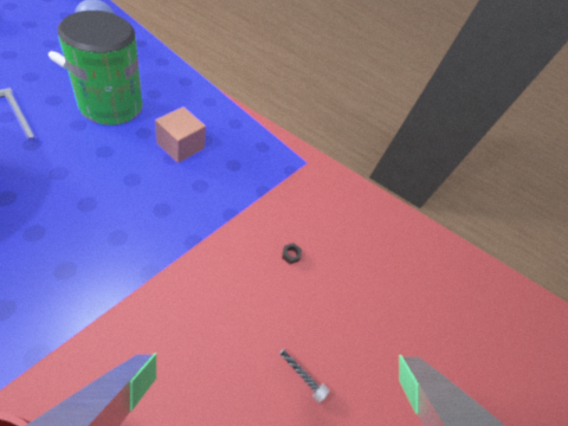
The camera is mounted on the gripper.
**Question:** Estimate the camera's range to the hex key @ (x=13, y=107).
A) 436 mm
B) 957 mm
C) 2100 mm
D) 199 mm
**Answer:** A

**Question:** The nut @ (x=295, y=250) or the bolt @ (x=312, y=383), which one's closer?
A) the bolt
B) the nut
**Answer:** A

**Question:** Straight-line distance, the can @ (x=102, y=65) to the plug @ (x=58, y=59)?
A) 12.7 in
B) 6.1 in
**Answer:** B

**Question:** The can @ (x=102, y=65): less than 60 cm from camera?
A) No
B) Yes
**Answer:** B

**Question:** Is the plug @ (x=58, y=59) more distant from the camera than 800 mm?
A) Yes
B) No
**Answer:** B

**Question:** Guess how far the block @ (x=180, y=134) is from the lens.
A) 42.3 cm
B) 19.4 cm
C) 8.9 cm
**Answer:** A

